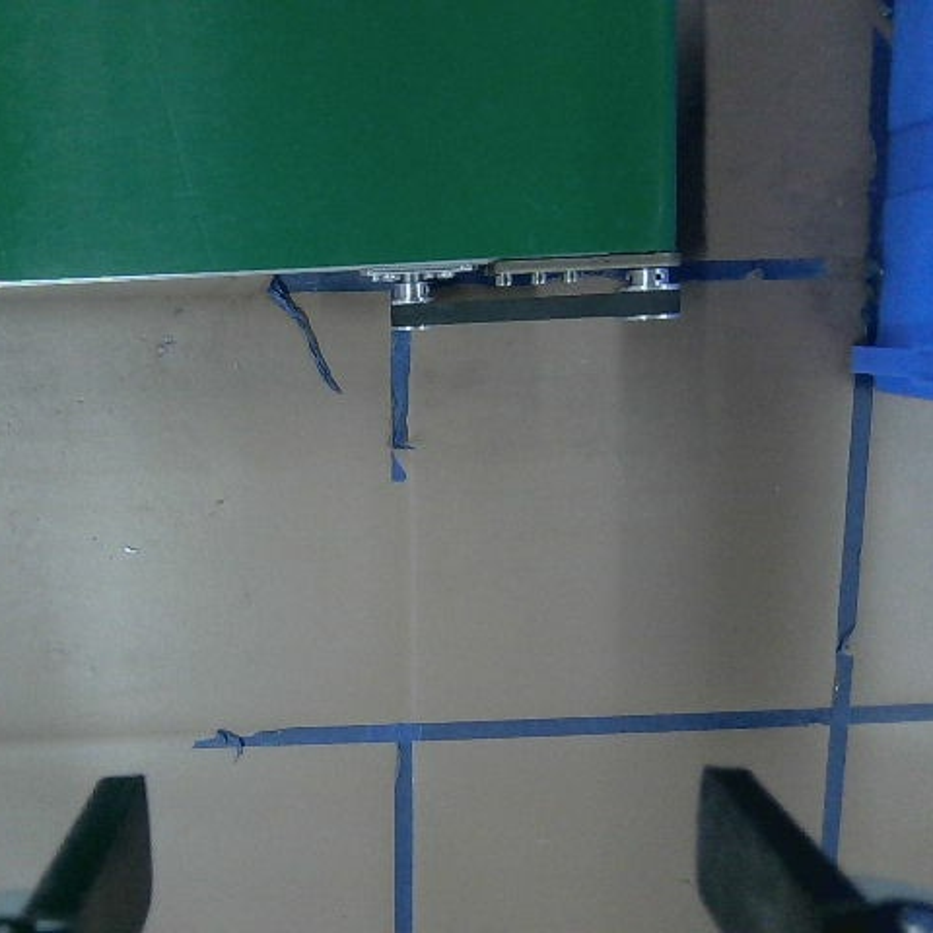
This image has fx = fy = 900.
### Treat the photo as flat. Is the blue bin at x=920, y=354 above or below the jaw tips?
Above

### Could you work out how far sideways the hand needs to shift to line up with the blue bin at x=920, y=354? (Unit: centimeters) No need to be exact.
Right: 24 centimeters

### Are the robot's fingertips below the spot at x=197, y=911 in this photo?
No

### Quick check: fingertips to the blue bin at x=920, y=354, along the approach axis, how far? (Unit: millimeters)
Roughly 258 millimeters

